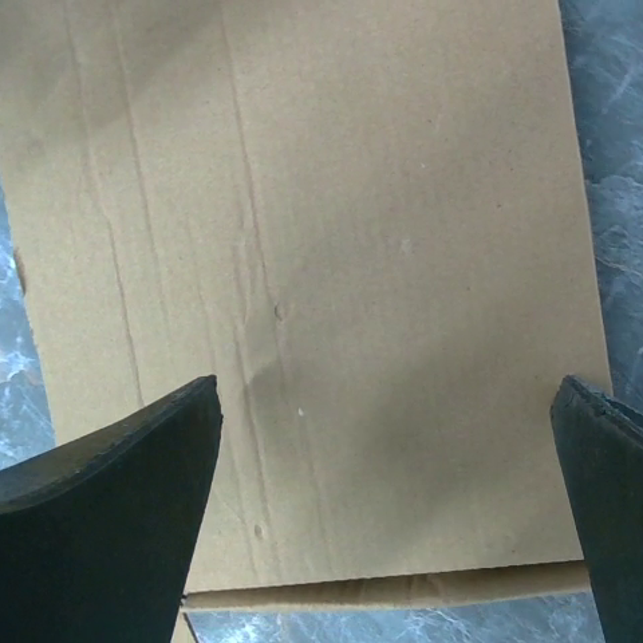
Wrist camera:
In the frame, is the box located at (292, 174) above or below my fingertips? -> above
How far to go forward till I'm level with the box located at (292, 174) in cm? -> approx. 4.9 centimeters
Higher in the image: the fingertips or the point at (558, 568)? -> the fingertips
